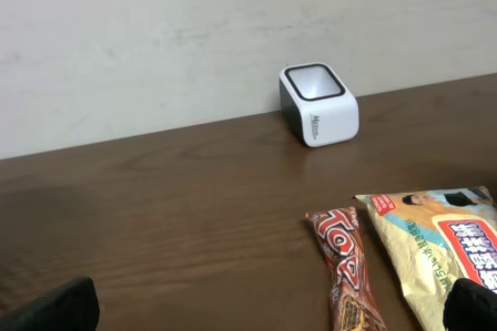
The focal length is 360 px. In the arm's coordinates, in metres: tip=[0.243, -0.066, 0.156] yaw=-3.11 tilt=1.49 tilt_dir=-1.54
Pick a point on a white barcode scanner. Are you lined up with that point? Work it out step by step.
White barcode scanner: at (318, 103)
Going straight down, the gripper lands: below the image
Offset right in the image ≈ 0.065 m
Offset up in the image ≈ 0.415 m
Image right, in the arm's axes = (cos(yaw), sin(yaw)) = (cos(-3.11), sin(-3.11)) = (-1.000, -0.032)
Image up, in the arm's axes = (-sin(yaw), cos(yaw)) = (0.032, -1.000)
Move = offset right × image right + offset up × image up = 0.065 × (-1.000, -0.032) + 0.415 × (0.032, -1.000) = (-0.052, -0.417) m
New position = tip + move = (0.243, -0.066) + (-0.052, -0.417) = (0.191, -0.483) m
Distance to move = √((-0.052)² + (-0.417)²) = 0.420 m
Lined up (within 0.02 m)? 0.420 ≥ 0.02, so no
